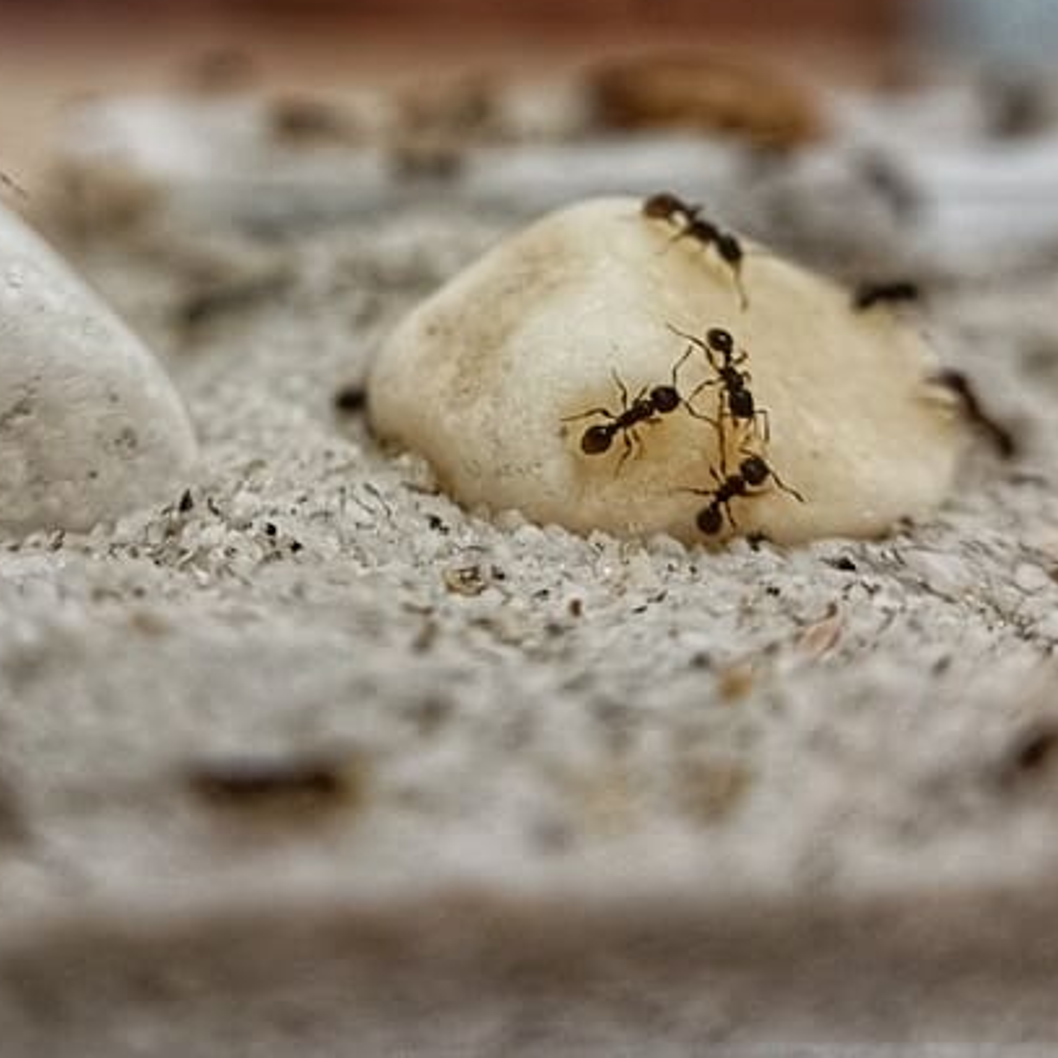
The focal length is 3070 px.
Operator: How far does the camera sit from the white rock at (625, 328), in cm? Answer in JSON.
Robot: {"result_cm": 11.4}
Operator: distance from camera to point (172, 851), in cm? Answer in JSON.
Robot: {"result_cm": 8.8}
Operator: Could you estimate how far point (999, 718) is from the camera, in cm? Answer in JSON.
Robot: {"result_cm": 9.4}
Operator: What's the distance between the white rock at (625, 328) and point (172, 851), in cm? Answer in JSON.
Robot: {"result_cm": 3.4}
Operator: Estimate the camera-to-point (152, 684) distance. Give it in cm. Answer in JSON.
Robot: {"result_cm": 9.4}
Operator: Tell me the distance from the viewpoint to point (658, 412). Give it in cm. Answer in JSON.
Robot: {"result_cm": 11.1}
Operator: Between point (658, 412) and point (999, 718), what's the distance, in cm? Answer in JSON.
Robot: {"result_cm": 2.1}
